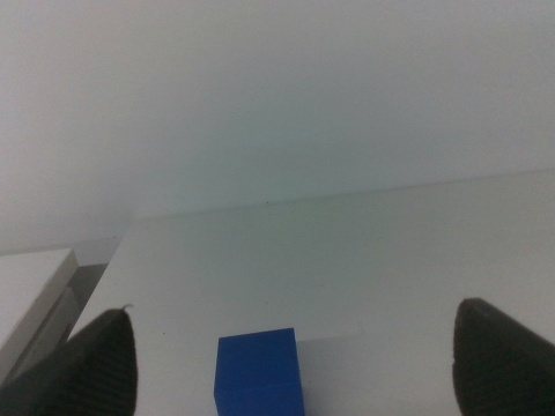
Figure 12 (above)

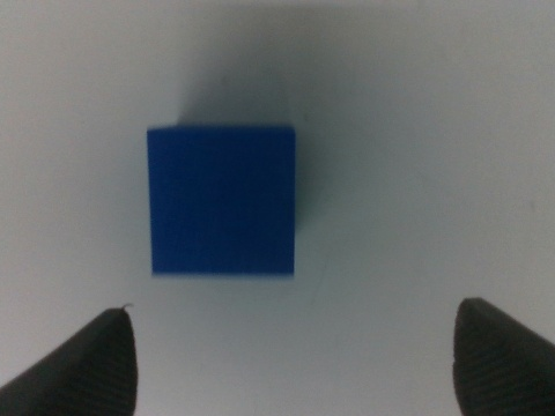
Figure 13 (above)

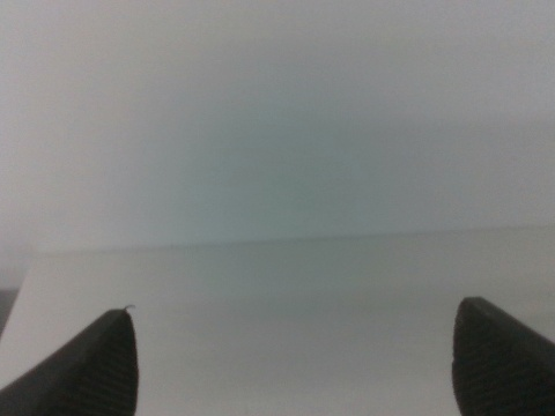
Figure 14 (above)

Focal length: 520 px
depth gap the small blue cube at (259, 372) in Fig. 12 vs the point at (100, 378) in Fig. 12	8.4 in
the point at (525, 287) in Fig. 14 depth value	25.1 in
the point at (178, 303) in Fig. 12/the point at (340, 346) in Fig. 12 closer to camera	The point at (340, 346) in Fig. 12
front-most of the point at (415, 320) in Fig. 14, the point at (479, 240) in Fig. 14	The point at (415, 320) in Fig. 14
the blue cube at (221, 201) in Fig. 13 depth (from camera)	6.9 in
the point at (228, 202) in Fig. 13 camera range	6.9 in
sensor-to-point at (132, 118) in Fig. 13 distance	8.8 in
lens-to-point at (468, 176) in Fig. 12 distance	25.0 in
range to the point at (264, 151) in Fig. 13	6.8 in
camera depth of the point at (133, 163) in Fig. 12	24.7 in
